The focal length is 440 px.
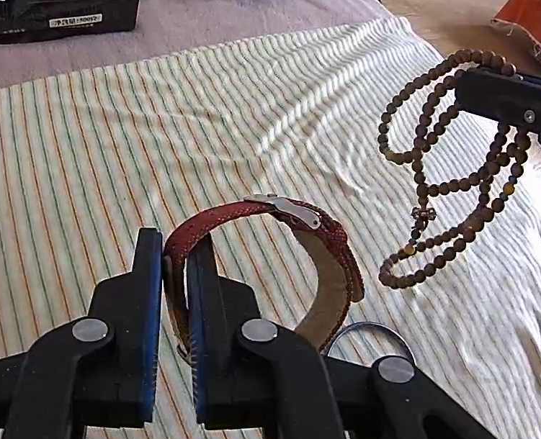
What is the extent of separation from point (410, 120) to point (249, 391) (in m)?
0.376

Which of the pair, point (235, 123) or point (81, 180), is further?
point (235, 123)

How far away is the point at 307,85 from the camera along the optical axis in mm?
376

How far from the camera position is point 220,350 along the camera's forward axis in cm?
8.2

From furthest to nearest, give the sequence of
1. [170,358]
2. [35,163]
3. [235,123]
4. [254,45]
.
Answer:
[254,45] → [235,123] → [35,163] → [170,358]

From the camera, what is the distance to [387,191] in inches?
13.50

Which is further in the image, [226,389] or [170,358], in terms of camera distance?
[170,358]

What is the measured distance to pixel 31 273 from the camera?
221mm

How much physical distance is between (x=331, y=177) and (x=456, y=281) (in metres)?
0.128

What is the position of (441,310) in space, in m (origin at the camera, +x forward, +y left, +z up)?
(0.303, -0.125, -0.069)

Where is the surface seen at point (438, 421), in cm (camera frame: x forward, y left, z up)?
(6.8, -3.0, -3.5)

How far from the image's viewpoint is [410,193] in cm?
35.2

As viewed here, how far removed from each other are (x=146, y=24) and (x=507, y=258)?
391 mm

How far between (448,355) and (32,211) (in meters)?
0.290

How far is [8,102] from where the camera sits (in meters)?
0.270

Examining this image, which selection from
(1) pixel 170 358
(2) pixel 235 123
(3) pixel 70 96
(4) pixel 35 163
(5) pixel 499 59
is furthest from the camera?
(2) pixel 235 123

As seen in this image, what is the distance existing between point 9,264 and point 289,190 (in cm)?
19.0

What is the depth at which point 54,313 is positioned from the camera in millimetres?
215

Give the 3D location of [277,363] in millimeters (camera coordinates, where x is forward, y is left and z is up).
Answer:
(77, -2, -26)

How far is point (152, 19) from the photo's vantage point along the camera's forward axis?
379 millimetres

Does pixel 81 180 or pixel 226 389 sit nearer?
pixel 226 389

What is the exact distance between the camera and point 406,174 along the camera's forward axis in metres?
0.360

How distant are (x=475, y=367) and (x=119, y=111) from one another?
32.0cm
